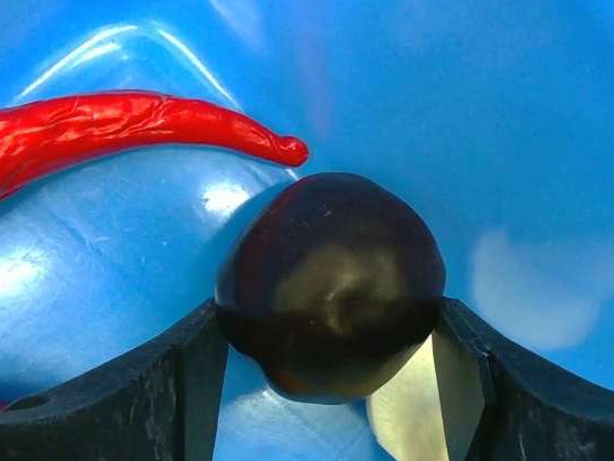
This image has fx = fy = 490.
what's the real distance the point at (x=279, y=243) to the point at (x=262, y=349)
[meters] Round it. roughly 0.03 meters
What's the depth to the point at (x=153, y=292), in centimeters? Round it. roughly 16 centimeters
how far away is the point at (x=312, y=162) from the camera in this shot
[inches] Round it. roughly 7 inches
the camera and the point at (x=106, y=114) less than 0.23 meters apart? yes
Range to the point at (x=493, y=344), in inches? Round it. roughly 4 inches
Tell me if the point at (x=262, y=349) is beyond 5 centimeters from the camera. yes
